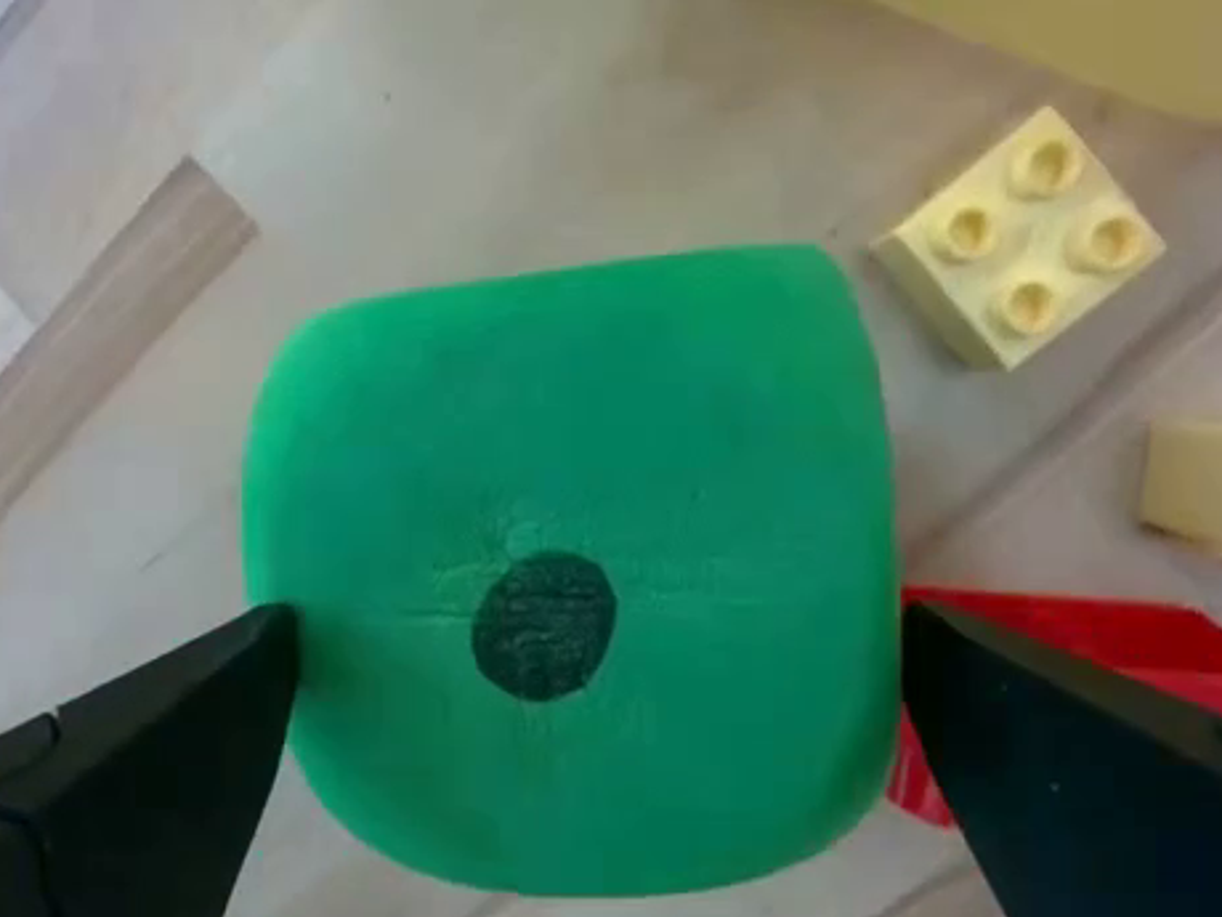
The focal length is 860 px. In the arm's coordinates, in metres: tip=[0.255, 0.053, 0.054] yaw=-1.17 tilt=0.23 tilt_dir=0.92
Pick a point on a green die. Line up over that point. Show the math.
Green die: pixel (572, 575)
Going straight down, the gripper lands at: (604, 636)
Offset right in the image ≈ -0.004 m
Offset up in the image ≈ 0.009 m
Image right, in the arm's axes = (cos(yaw), sin(yaw)) = (cos(-1.17), sin(-1.17)) = (0.390, -0.921)
Image up, in the arm's axes = (-sin(yaw), cos(yaw)) = (0.921, 0.390)
Move = offset right * image right + offset up * image up = -0.004 * (0.390, -0.921) + 0.009 * (0.921, 0.390) = (0.007, 0.007) m
New position = tip + move = (0.255, 0.053) + (0.007, 0.007) = (0.262, 0.060) m
Distance to move = sqrt(0.007^2 + 0.007^2) = 0.010 m
Lined up before moving (within 0.02 m)? 0.010 < 0.02, so yes
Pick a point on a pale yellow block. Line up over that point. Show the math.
Pale yellow block: pixel (1018, 237)
Going straight down, the gripper lands at: (604, 636)
Offset right in the image ≈ 0.068 m
Offset up in the image ≈ 0.055 m
Image right, in the arm's axes = (cos(yaw), sin(yaw)) = (cos(-1.17), sin(-1.17)) = (0.390, -0.921)
Image up, in the arm's axes = (-sin(yaw), cos(yaw)) = (0.921, 0.390)
Move = offset right * image right + offset up * image up = 0.068 * (0.390, -0.921) + 0.055 * (0.921, 0.390) = (0.077, -0.041) m
New position = tip + move = (0.255, 0.053) + (0.077, -0.041) = (0.332, 0.012) m
Distance to move = sqrt(0.077^2 + (-0.041)^2) = 0.087 m
Lined up before moving (within 0.02 m)? 0.087 >= 0.02, so no
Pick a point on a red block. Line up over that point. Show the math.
Red block: pixel (1117, 636)
Going straight down, the gripper lands at: (604, 636)
Offset right in the image ≈ 0.090 m
Offset up in the image ≈ -0.015 m
Image right, in the arm's axes = (cos(yaw), sin(yaw)) = (cos(-1.17), sin(-1.17)) = (0.390, -0.921)
Image up, in the arm's axes = (-sin(yaw), cos(yaw)) = (0.921, 0.390)
Move = offset right * image right + offset up * image up = 0.090 * (0.390, -0.921) + (-0.015) * (0.921, 0.390) = (0.021, -0.089) m
New position = tip + move = (0.255, 0.053) + (0.021, -0.089) = (0.276, -0.036) m
Distance to move = sqrt(0.021^2 + (-0.089)^2) = 0.091 m
Lined up before moving (within 0.02 m)? 0.091 >= 0.02, so no
